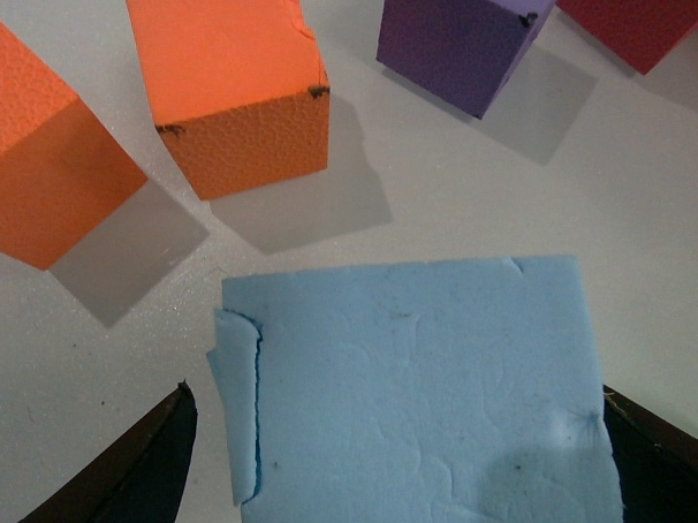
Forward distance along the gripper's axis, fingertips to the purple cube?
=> 132 mm
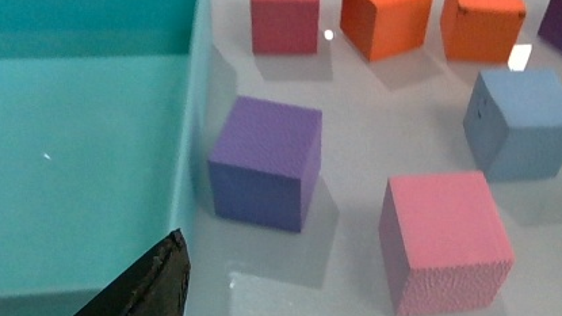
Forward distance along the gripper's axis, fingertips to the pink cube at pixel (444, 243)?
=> 139 mm
